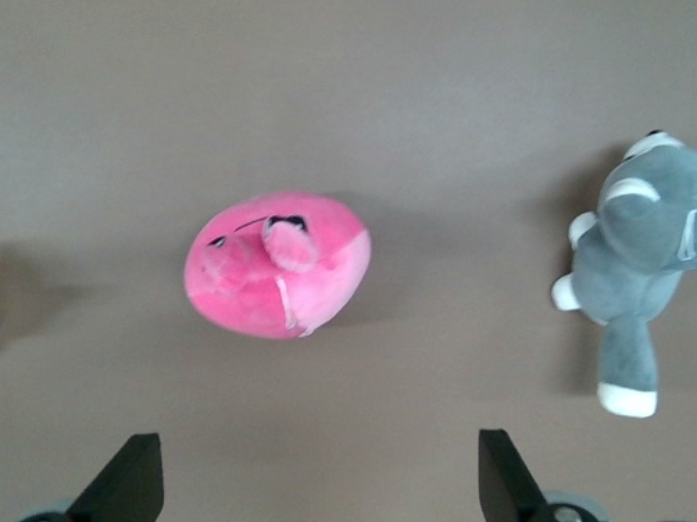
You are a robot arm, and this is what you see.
Operator: How far away from the viewer does the grey-and-white husky plush at pixel column 653, row 265 sit, in cm? A rough figure will do.
Robot: 48 centimeters
Operator: From the camera, how far is the spot at column 511, row 71, in cm? A rough figure will do.
Robot: 58 centimeters
Operator: Depth to the spot at column 571, row 167, please. Measure in cm. A rough figure will do.
Robot: 59 centimeters
Operator: The spot at column 220, row 306 and the spot at column 411, row 240: which is further from the camera?
Robot: the spot at column 411, row 240
Operator: Say which is more distant from the camera: the spot at column 678, row 371 or the spot at column 650, row 215.
Robot: the spot at column 678, row 371
Operator: From where this photo was taken, how far away is the spot at column 353, row 511, in cm? A rough figure will do.
Robot: 68 centimeters
